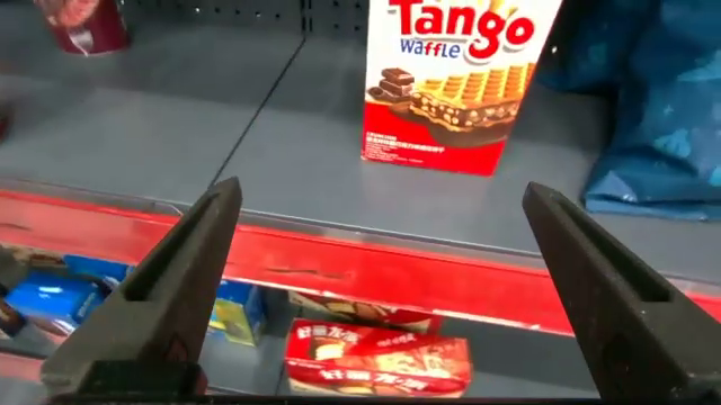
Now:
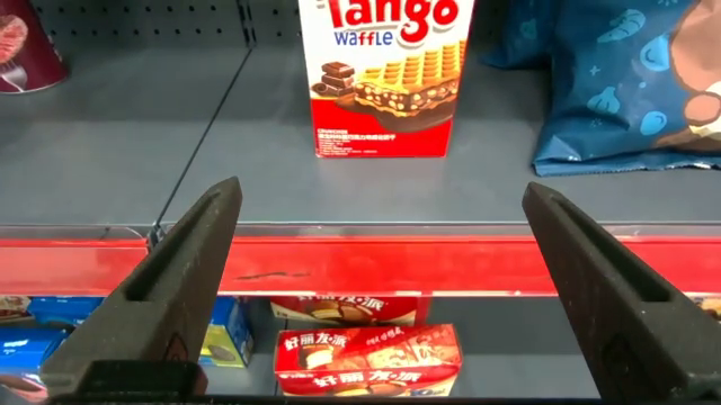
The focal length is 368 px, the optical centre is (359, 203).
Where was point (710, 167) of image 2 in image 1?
out of view
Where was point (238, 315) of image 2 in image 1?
[255, 296]
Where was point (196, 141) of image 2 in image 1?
[244, 126]
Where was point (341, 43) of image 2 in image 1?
[406, 50]
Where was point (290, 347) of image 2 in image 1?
[302, 335]
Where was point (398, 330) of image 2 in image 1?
[410, 336]
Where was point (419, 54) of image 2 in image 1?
[484, 71]
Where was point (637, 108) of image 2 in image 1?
[709, 156]
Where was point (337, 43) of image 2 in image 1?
[402, 50]
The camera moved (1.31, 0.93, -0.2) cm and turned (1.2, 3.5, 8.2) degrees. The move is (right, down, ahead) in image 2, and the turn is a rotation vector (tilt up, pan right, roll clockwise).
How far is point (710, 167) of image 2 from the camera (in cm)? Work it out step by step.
Match in image 1: out of view, so can't triangulate
Depth ~ 25.9 cm
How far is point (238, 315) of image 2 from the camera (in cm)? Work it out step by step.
Match in image 1: (255, 296)
Lens distortion: small
With the camera's turn undone = (255, 296) rotated by (-1.2, -3.5, -8.2) degrees = (245, 322)
Parallax in x = 245 - 238 = 7 px, too small to triangulate
Depth ~ 54.8 cm
